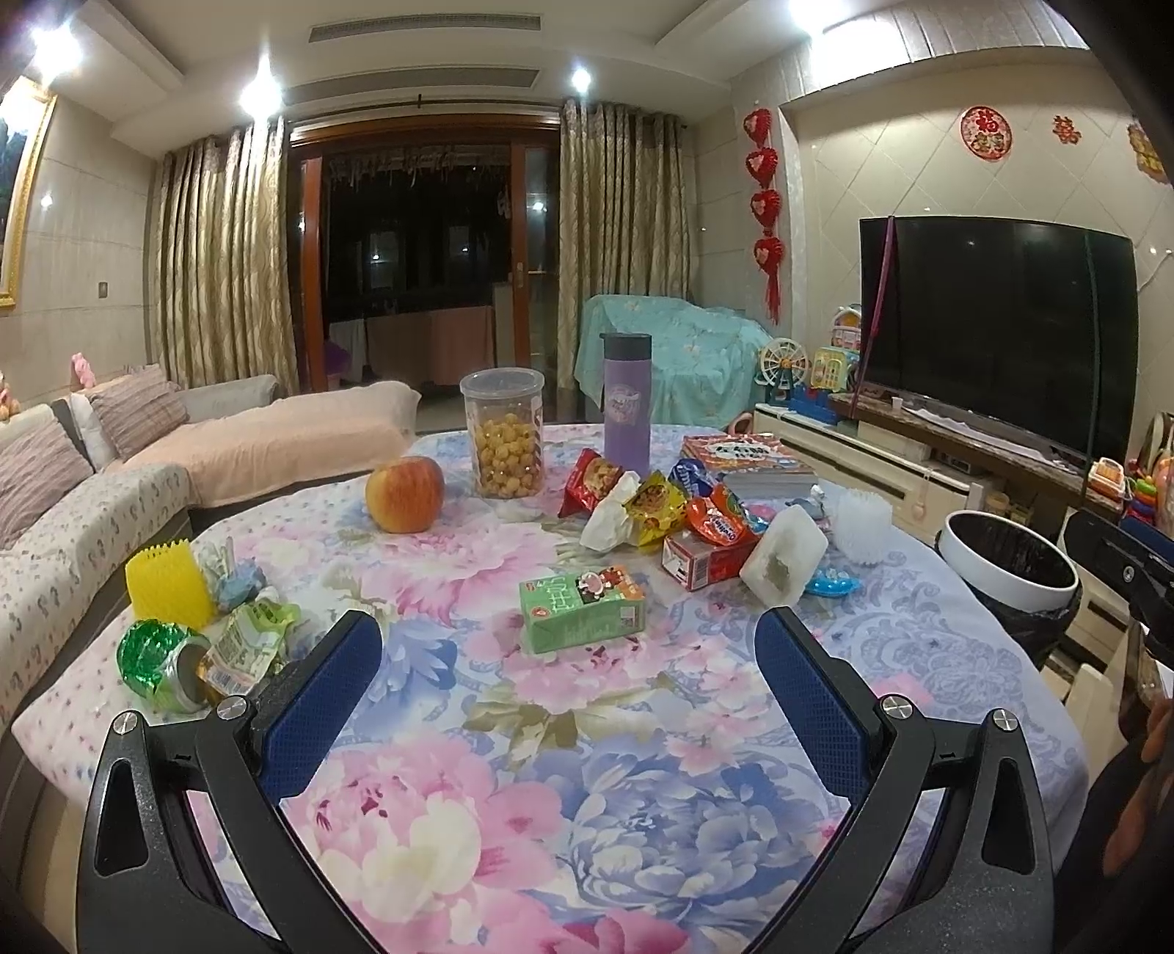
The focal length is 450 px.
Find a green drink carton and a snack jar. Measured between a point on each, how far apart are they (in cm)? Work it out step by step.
Green drink carton: pixel (582, 607), depth: about 29.9 cm
Snack jar: pixel (507, 434), depth: about 52.4 cm
Gap across the image: about 16.2 cm
Depth gap = 52.4 - 29.9 = 22.5 cm
Total distance = sqrt(gap across the image^2 + depth gap^2) = sqrt(16.2^2 + 22.5^2) = 27.7 cm
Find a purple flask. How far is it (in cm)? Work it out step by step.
Position in the image: (626, 404)
Opposite edges: (602, 405), (650, 405)
Span in the image = 650 - 602 = 48 px
True span: about 6.0 cm
Depth = focal length * true span / span in the image = 450 * 6.0 / 48 = 56.2 cm
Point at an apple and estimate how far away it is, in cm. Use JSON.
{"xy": [406, 494], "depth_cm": 44.1}
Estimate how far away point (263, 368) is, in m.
2.085
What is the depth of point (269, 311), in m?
2.027
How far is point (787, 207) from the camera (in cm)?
175.2
